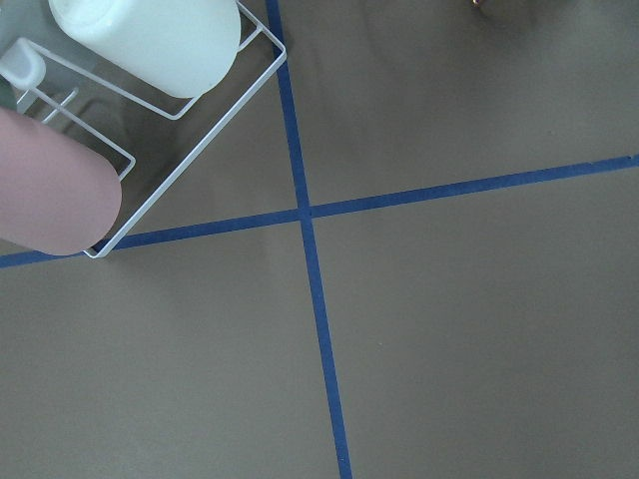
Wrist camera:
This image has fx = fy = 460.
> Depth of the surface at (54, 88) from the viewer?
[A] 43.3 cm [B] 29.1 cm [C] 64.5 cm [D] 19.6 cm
[B]
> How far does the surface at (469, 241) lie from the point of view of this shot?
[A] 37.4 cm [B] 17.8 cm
[A]
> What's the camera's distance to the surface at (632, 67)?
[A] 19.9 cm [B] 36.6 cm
[B]
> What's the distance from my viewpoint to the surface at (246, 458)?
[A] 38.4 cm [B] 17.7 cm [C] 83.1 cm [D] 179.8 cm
[A]
